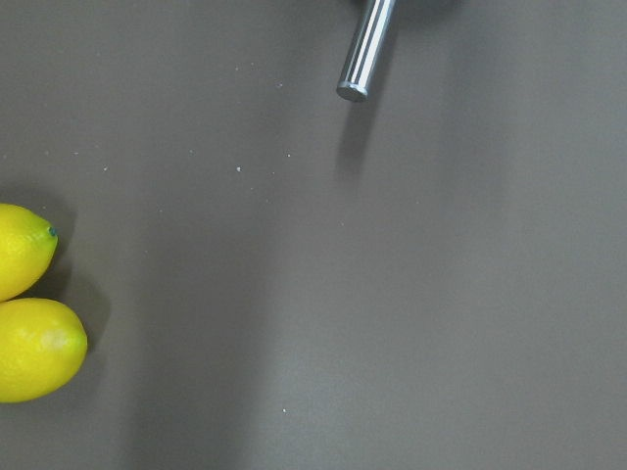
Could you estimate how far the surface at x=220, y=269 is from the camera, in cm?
32.5

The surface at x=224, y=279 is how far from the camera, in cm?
32.5

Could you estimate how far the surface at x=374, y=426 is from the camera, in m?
0.322

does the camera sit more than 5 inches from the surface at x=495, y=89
Yes.

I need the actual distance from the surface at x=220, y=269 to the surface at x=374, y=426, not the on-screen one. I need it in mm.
156

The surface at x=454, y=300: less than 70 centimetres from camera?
Yes.

